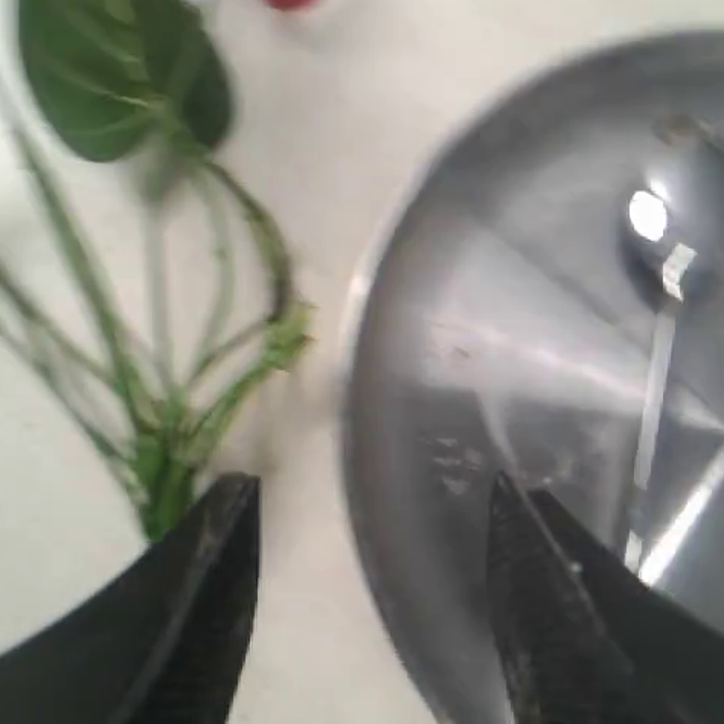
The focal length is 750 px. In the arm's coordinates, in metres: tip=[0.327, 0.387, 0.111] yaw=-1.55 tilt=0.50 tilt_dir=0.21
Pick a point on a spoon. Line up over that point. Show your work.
Spoon: at (685, 209)
Going straight down, the gripper lands at: (410, 480)
Error right in the image ≈ 0.088 m
Error up in the image ≈ 0.087 m
Image right, in the arm's axes = (cos(yaw), sin(yaw)) = (cos(-1.55), sin(-1.55)) = (0.021, -1.000)
Image up, in the arm's axes = (-sin(yaw), cos(yaw)) = (1.000, 0.021)
Move = error right × image right + error up × image up = 0.088 × (0.021, -1.000) + 0.087 × (1.000, 0.021) = (0.089, -0.086) m
New position = tip + move = (0.327, 0.387) + (0.089, -0.086) = (0.416, 0.301) m
Length of the move = √(0.089² + (-0.086)²) = 0.124 m
Lined up already (within 0.02 m)? 0.124 ≥ 0.02, so no
